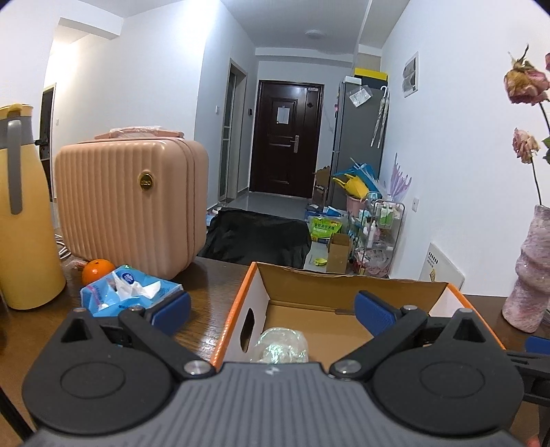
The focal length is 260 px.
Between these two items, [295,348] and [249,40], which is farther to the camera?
[249,40]

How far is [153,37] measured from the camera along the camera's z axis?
2146 millimetres

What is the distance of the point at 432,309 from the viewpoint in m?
0.373

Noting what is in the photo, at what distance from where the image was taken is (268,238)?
1201 mm

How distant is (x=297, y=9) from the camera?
7.497ft

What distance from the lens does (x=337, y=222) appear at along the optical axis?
261.2cm

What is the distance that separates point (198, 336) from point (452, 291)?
397mm

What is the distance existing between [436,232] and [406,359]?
1474 millimetres

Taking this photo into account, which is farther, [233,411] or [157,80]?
[157,80]

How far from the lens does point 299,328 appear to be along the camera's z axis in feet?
1.144

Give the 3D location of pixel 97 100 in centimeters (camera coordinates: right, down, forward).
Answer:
(-232.2, -169.8, 247.6)

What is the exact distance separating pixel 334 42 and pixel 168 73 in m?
2.563

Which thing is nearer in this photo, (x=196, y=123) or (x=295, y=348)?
(x=295, y=348)

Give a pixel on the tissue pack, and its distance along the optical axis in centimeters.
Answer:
(129, 289), 28.5 centimeters

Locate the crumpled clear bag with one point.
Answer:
[280, 346]

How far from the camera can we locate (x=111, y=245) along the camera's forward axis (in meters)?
0.389

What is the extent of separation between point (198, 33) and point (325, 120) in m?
2.784

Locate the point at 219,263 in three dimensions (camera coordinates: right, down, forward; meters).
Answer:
(-0.110, 0.070, 0.515)

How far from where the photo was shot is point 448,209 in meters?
1.129
